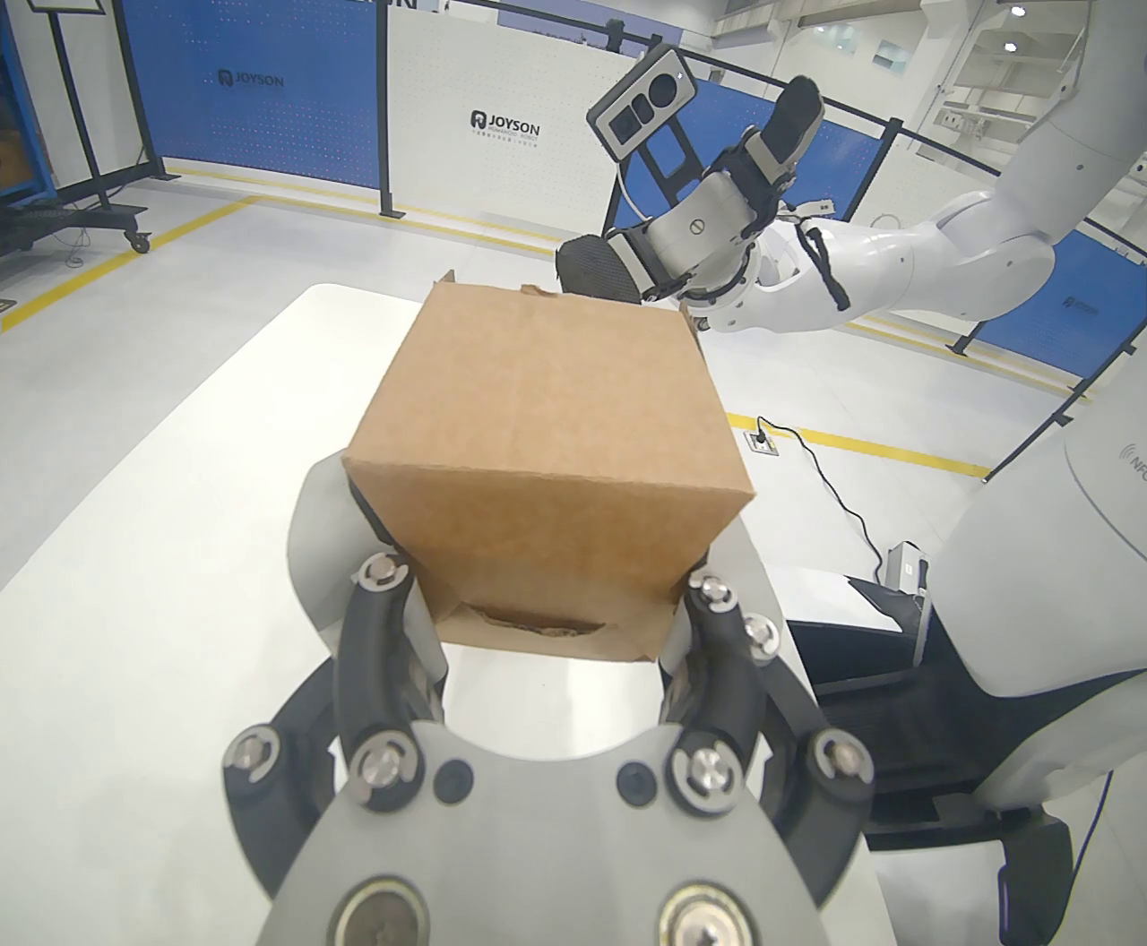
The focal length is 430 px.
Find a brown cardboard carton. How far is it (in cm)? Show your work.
Pixel: (547, 451)
Edges: (350, 444), (747, 500)
Apparent size = sqrt((747 - 350)^2 + (500 - 444)^2) = 401 px
True size ≈ 7.7 cm
Depth = focal length * true size / apparent size = 430 * 7.7 / 401 = 8.3 cm
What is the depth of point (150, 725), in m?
0.227
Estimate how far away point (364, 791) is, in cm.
5.4
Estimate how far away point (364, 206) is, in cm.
270.8
